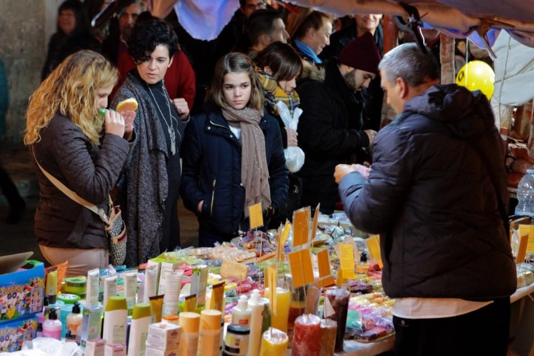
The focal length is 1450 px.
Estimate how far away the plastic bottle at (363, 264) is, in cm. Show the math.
Edges: (364, 252), (361, 274)
Real size ~ 11.6 cm
Apparent size = sqrt((364 - 361)**2 + (274 - 252)**2) = 22 px
Depth = focal length * real size / apparent size = 1450 * 11.6 / 22 = 764.5 cm
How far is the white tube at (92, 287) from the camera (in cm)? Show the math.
Edges: (94, 269), (92, 305)
Real size ~ 13.4 cm
Apparent size = sqrt((94 - 92)**2 + (305 - 269)**2) = 36 px
Depth = focal length * real size / apparent size = 1450 * 13.4 / 36 = 539.7 cm
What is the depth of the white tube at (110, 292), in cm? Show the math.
Edges: (107, 277), (105, 308)
Real size ~ 11.0 cm
Apparent size = sqrt((107 - 105)**2 + (308 - 277)**2) = 31 px
Depth = focal length * real size / apparent size = 1450 * 11.0 / 31 = 514.5 cm
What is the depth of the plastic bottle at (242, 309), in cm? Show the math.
Edges: (243, 294), (239, 324)
Real size ~ 10.3 cm
Apparent size = sqrt((243 - 239)**2 + (324 - 294)**2) = 30 px
Depth = focal length * real size / apparent size = 1450 * 10.3 / 30 = 497.8 cm
